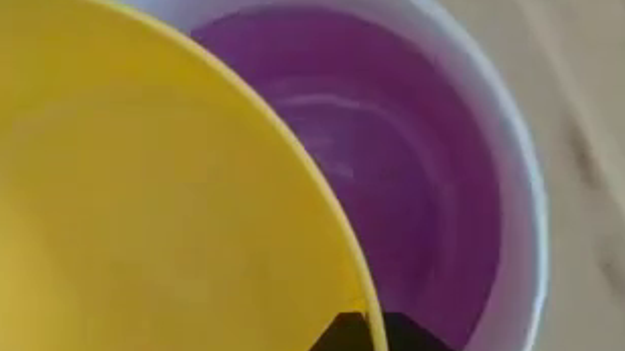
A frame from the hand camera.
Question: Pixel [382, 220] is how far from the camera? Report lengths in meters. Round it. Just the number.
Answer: 0.22

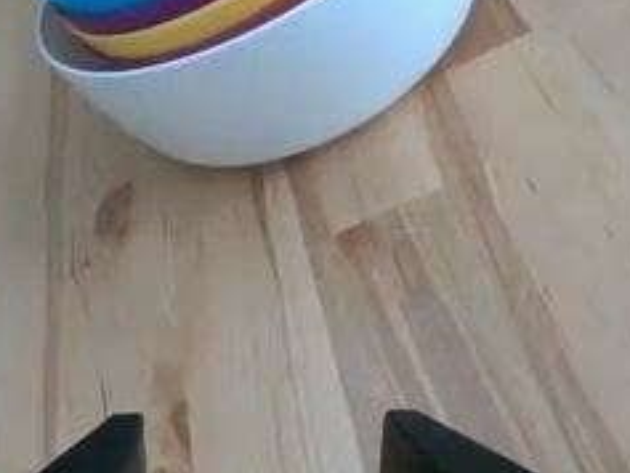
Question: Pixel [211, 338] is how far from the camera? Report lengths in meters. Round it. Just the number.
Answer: 0.25

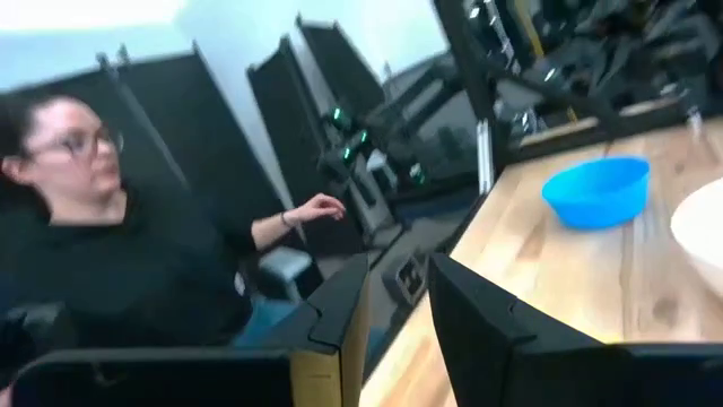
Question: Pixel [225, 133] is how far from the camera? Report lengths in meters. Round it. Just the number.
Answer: 1.94

